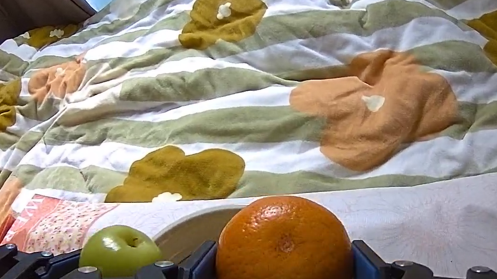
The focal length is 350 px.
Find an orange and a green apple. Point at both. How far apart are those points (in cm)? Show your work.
Orange: pixel (285, 251), depth ≈ 11.5 cm
Green apple: pixel (117, 249), depth ≈ 17.2 cm
Difference across the image ≈ 9.1 cm
Depth difference = 17.2 - 11.5 = 5.7 cm
Distance = sqrt(difference across the image^2 + depth difference^2) = sqrt(9.1^2 + 5.7^2) = 10.7 cm
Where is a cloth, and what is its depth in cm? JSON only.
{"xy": [403, 64], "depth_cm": 58.6}
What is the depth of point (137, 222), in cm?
33.4
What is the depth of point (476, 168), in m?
0.448
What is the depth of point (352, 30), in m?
0.646
